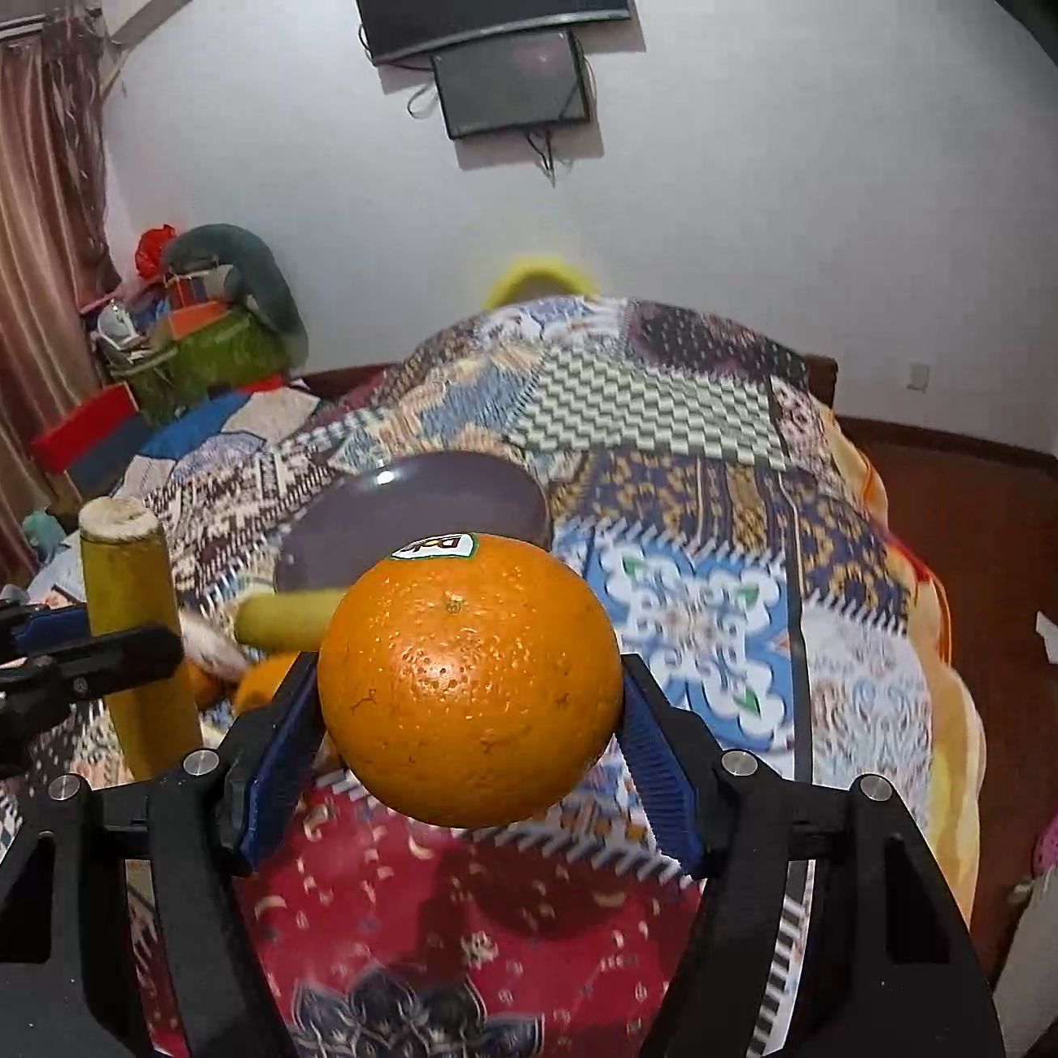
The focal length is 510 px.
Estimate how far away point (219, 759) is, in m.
0.072
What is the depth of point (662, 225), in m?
1.110
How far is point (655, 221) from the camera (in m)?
1.110
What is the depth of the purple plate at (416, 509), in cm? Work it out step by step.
Actual span ≈ 19.8 cm
Opposite edges: (280, 538), (541, 491)
Span in the image = sqrt((541 - 280)^2 + (538 - 491)^2) = 265 px
Depth = focal length * actual span / span in the image = 510 * 19.8 / 265 = 38.1 cm
